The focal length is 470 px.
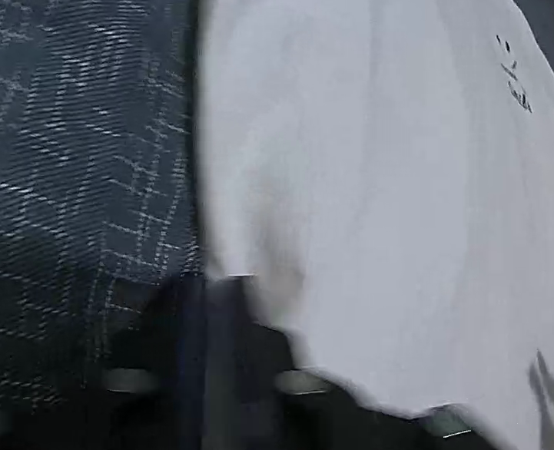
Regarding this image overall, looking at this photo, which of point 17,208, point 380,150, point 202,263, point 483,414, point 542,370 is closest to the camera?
point 17,208

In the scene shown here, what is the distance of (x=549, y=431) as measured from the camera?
297 mm

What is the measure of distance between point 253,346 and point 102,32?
0.09 meters

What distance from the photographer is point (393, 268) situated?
18.3 cm

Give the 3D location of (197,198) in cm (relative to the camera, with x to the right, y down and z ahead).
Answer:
(-2.2, -0.7, 12.7)

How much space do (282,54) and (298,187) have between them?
4.9 centimetres

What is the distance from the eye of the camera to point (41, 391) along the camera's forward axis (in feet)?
0.29

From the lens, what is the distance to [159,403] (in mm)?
78

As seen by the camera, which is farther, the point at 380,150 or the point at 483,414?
the point at 483,414

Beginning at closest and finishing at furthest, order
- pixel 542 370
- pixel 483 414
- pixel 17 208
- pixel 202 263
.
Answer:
1. pixel 17 208
2. pixel 202 263
3. pixel 483 414
4. pixel 542 370

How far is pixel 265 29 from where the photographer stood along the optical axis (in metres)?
0.16

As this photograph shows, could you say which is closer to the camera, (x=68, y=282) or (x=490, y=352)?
(x=68, y=282)

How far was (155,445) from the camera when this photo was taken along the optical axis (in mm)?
70

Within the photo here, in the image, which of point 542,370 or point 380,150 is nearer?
point 380,150

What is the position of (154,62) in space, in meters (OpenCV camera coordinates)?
(-0.034, -0.046, 0.125)

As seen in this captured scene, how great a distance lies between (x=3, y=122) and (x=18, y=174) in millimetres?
13

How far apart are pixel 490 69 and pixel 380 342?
263mm

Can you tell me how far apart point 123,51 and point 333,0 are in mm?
112

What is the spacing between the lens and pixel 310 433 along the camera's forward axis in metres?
0.08

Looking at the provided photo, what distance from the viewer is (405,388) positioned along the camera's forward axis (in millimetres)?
176

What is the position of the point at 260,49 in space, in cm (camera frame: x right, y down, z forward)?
(-0.5, -5.9, 15.3)

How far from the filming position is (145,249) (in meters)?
0.11

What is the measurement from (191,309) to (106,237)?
0.03m
